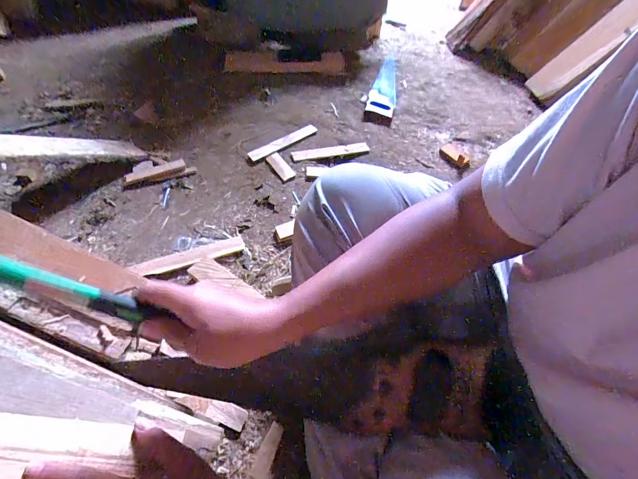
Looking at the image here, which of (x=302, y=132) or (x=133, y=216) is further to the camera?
(x=302, y=132)

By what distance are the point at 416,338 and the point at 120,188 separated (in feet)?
2.351

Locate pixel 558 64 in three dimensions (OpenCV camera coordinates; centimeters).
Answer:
(75.8, -55.4, 100.9)

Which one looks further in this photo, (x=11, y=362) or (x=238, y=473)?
(x=238, y=473)

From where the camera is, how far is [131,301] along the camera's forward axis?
30.6 cm

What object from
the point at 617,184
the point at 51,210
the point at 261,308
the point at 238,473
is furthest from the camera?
the point at 51,210

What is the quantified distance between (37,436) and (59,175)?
1.820ft

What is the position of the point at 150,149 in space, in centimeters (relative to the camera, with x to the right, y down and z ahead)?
(-43.2, -23.2, 82.0)

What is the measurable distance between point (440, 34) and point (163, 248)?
5.164 feet

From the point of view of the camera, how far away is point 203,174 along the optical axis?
79.4cm

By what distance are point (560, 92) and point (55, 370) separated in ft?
4.646

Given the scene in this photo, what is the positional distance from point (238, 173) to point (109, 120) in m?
0.405

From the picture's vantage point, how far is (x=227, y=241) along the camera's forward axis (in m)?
0.673

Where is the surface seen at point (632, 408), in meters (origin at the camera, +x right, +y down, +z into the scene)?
(0.219, 0.117, 0.222)

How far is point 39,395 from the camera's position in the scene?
1.105 ft

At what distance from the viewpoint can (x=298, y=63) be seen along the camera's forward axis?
104.3 centimetres

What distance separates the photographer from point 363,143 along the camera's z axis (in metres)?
0.878

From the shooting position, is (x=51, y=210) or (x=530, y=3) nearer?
(x=51, y=210)

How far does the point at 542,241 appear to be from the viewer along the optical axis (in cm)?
28.9

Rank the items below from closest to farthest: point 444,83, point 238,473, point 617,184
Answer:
point 617,184 < point 238,473 < point 444,83

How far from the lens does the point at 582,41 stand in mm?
956

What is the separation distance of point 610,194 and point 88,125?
1.083 meters

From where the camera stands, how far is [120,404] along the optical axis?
0.358 metres
